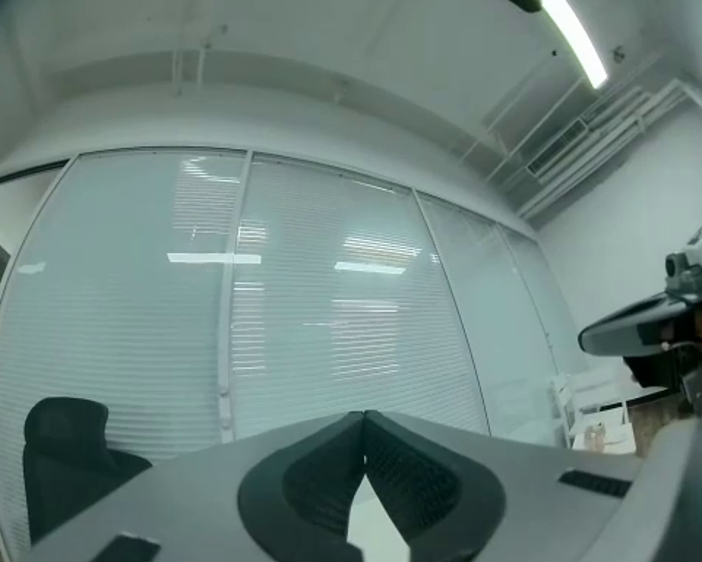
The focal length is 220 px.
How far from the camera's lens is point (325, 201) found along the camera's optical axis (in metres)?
1.153

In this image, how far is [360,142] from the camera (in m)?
1.657

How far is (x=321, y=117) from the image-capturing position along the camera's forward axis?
1.664 metres

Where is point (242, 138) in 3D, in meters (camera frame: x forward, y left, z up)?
(1.193, 0.665, 0.885)

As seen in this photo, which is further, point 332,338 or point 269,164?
point 269,164

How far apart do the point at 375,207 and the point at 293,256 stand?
0.633 meters

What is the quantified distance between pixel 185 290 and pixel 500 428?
1538 mm

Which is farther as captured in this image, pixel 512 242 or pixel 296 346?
pixel 512 242

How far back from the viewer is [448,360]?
927 mm

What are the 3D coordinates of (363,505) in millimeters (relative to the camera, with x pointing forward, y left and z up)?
(486, -28, -705)

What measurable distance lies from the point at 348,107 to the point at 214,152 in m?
1.602

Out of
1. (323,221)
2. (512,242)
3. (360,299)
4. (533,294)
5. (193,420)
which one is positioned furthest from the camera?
(512,242)

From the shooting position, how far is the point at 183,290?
679mm

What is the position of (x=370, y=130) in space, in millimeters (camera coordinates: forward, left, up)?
(1869, -164, 1391)

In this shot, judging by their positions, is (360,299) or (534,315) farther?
(534,315)

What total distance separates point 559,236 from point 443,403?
3.052 metres

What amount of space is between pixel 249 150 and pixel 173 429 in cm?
135.2

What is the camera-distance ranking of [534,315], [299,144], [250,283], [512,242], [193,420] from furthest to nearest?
1. [512,242]
2. [534,315]
3. [299,144]
4. [250,283]
5. [193,420]

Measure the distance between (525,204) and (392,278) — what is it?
9.285 feet

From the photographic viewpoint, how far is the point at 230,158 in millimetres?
1074

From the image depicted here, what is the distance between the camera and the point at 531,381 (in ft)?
3.594

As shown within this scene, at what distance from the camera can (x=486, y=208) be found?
2.074 metres

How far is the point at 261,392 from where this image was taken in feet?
2.000
